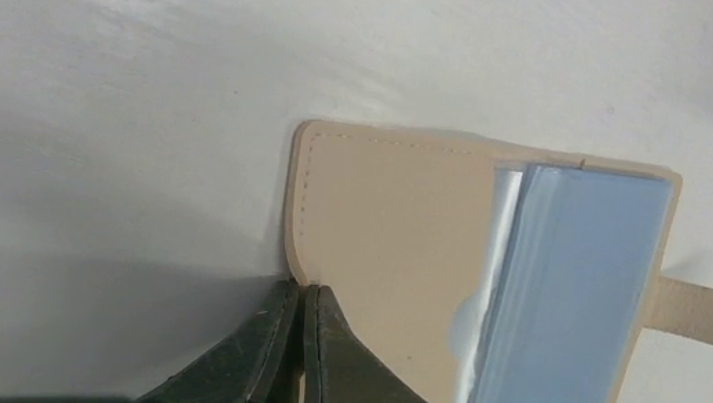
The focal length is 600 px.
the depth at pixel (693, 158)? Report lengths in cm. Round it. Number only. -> 23
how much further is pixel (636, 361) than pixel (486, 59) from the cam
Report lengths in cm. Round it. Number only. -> 8
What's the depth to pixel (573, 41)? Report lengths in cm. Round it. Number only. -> 18
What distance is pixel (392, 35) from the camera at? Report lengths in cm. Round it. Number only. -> 15
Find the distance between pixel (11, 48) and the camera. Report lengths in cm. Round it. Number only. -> 11
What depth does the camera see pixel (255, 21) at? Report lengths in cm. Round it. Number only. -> 13
